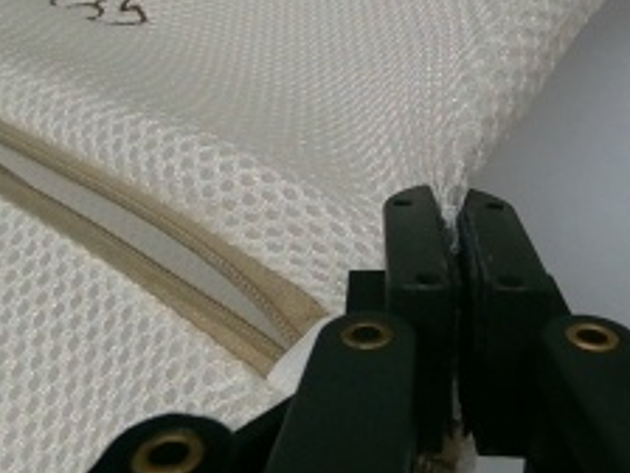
Query: Determine whether point (49,94) is positioned farther from the camera than point (507,52). (Y/N)
Result: Y
Query: Determine whether point (15,119) is positioned farther from the camera than point (549,54). (Y/N)
Result: Y
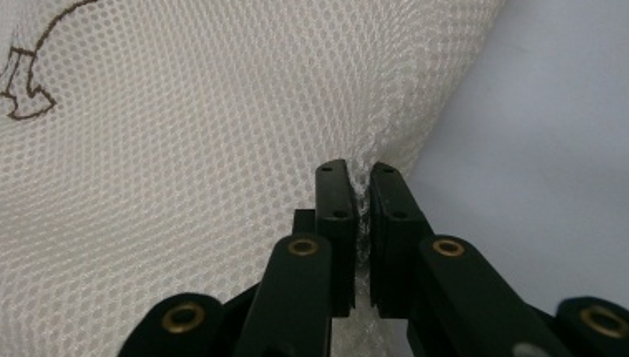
Query: Determine whether point (186,331) is positioned farther from the camera than point (321,88). (Y/N)
Result: N
Query: Determine whether point (203,90) is positioned farther from the camera than point (266,160). (Y/N)
Result: Y
